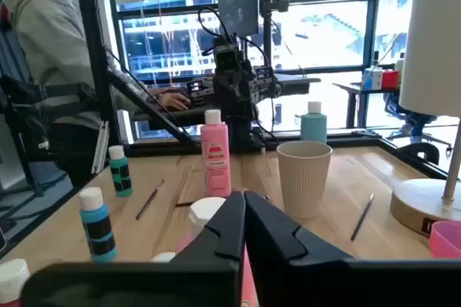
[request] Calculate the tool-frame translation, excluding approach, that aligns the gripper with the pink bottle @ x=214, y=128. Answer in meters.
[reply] The gripper should go 0.023 meters to the left and 0.071 meters down.
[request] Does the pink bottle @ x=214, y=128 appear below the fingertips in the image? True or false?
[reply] False.
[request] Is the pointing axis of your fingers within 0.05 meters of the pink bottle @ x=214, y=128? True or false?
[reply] False.
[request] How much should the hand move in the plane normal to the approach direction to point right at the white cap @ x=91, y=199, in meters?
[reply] To center the white cap @ x=91, y=199 on the tool axis, the gripper moves 0.174 meters to the left and 0.120 meters down.
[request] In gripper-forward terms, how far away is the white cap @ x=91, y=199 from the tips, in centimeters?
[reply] Roughly 20.6 centimeters ahead of the tips.
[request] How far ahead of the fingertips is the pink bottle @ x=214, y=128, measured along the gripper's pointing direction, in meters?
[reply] The pink bottle @ x=214, y=128: 0.367 meters.
